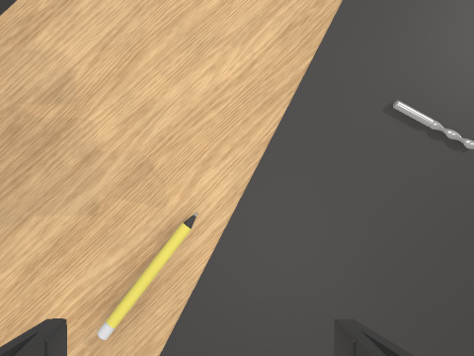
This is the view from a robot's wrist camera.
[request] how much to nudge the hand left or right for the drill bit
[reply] Right 20.3 centimetres
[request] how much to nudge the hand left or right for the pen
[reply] Left 4.5 centimetres
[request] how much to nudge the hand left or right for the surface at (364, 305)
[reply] Right 14.4 centimetres
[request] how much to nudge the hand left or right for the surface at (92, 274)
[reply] Left 9.2 centimetres
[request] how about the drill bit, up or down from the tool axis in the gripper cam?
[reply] Up
